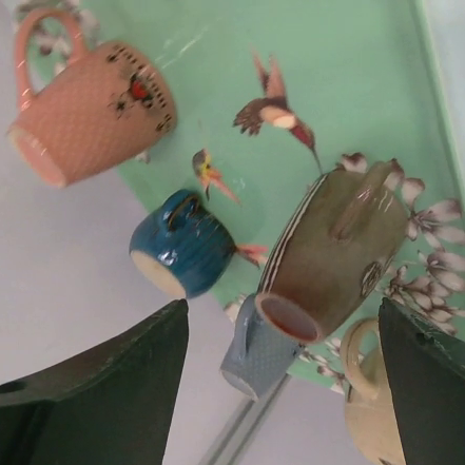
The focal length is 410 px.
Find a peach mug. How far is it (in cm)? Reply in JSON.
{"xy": [107, 110], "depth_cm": 24.7}
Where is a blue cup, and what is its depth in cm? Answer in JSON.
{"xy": [181, 248], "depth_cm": 33.9}
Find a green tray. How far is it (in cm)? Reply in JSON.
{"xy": [356, 63], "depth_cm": 18.9}
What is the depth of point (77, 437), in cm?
7.2
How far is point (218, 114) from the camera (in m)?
0.264
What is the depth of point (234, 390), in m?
0.555
